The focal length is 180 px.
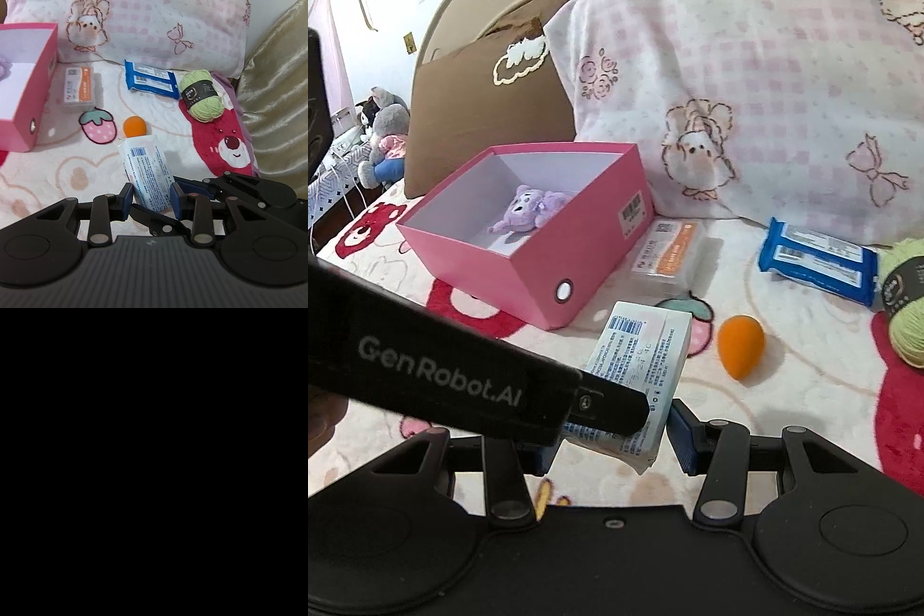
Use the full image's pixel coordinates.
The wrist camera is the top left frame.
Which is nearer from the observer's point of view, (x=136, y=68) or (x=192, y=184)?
(x=192, y=184)

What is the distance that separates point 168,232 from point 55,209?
0.078 m

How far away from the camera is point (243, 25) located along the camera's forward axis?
35.1 cm

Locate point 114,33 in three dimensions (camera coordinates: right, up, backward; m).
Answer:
(-0.081, 0.247, -0.294)

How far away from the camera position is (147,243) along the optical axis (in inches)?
2.29

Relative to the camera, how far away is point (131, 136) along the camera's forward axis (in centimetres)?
28.9

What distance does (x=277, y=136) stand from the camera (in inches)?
22.57

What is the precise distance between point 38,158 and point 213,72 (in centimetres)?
46.6

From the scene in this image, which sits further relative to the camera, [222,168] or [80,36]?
[222,168]

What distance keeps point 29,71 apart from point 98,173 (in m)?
0.259

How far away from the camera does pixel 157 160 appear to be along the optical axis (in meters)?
0.175

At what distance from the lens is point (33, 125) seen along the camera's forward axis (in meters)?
0.217

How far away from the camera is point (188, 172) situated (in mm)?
325

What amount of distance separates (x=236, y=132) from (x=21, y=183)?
1.543 feet

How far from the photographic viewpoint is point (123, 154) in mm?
171

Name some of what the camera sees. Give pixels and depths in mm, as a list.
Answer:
- white packet (145,171): 166 mm

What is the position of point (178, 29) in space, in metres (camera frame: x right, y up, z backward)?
(0.056, 0.278, -0.323)

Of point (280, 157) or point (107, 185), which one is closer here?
point (107, 185)
